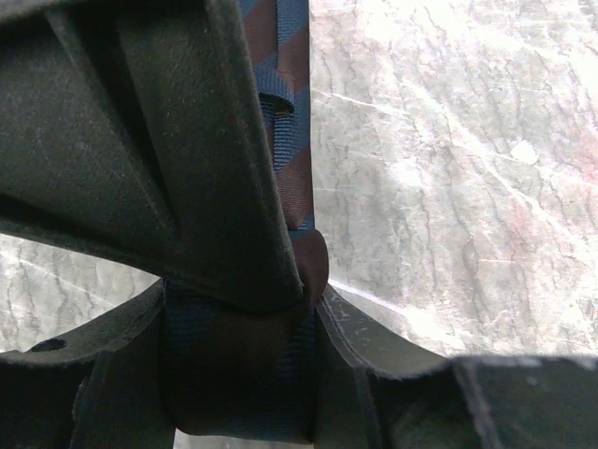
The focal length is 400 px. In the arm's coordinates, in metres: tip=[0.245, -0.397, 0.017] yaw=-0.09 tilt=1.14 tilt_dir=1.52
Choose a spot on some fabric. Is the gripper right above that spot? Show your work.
Fabric: pixel (239, 390)
Going straight down, the gripper lands at: (250, 277)
Offset right in the picture ≈ 0.003 m
Offset up in the picture ≈ -0.036 m
Picture right, in the arm's axes = (cos(yaw), sin(yaw)) = (cos(-0.09), sin(-0.09)) = (0.996, -0.090)
Picture up, in the arm's axes = (-sin(yaw), cos(yaw)) = (0.090, 0.996)
Move = offset right × picture right + offset up × picture up = 0.003 × (0.996, -0.090) + (-0.036) × (0.090, 0.996) = (0.000, -0.036) m
Target = tip + move = (0.245, -0.397) + (0.000, -0.036) = (0.245, -0.433) m
Distance to move = √(0.000² + (-0.036)²) = 0.036 m
Lined up (within 0.02 m)? 0.036 ≥ 0.02, so no
